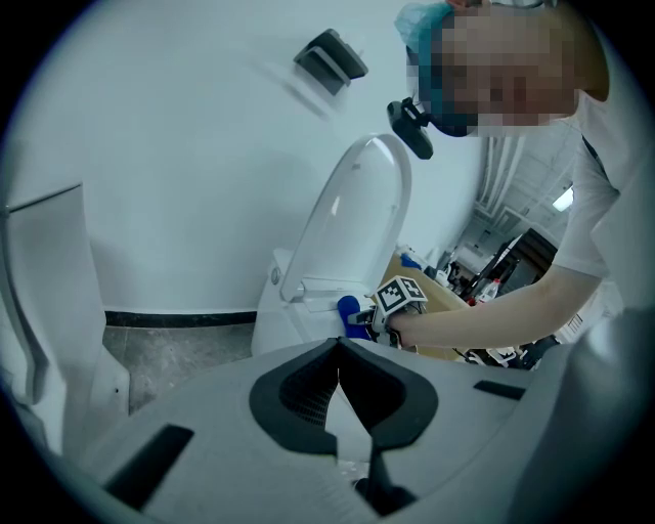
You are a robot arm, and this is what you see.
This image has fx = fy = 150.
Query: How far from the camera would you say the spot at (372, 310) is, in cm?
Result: 34.3 centimeters
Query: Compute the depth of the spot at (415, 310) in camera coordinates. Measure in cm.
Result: 29.0 centimeters
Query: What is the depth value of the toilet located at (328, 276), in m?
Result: 0.484 meters
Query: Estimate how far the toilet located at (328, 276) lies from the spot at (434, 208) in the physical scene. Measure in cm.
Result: 136.4 centimeters
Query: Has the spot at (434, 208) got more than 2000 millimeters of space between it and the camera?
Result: no
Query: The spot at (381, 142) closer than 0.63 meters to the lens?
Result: yes
